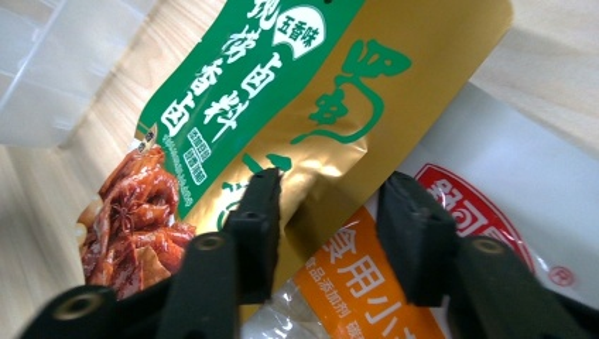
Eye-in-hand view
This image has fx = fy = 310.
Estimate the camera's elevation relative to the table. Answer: 5.3 in.
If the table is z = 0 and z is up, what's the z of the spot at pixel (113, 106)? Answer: 0.0 in.
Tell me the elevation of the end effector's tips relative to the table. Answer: 1.2 in.
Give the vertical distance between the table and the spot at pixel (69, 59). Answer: 1.3 in.
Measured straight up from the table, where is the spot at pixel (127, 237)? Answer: 0.9 in.
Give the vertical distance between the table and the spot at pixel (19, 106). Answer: 1.7 in.
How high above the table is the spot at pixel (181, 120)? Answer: 0.6 in.
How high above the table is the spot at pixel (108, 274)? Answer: 1.0 in.
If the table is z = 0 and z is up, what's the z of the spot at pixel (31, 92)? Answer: 1.7 in.
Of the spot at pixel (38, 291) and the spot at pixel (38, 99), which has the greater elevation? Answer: The spot at pixel (38, 99).
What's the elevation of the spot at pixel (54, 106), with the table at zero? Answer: 1.0 in.
